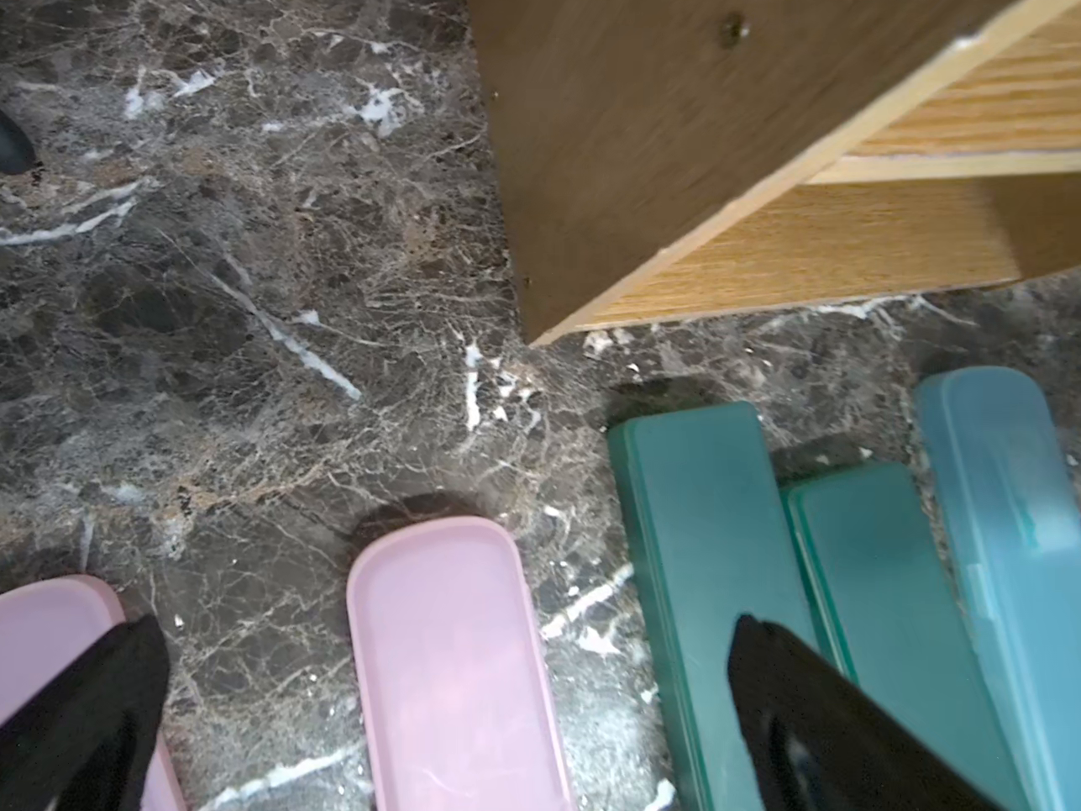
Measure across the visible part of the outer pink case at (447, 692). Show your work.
Actual size ≈ 7.3 cm
Opposite edges: (362, 705), (546, 678)
Size in the image = sqrt((546 - 362)^2 + (705 - 678)^2) = 186 px
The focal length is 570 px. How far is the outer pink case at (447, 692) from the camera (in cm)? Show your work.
Depth = focal length * actual size / size in the image = 570 * 7.3 / 186 = 22.4 cm
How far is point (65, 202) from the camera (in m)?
0.253
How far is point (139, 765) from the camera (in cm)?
8.7
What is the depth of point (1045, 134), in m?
0.139
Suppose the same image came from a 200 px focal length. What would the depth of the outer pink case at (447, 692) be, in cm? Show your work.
Depth = focal length * actual size / size in the image = 200 * 7.3 / 186 = 7.8 cm
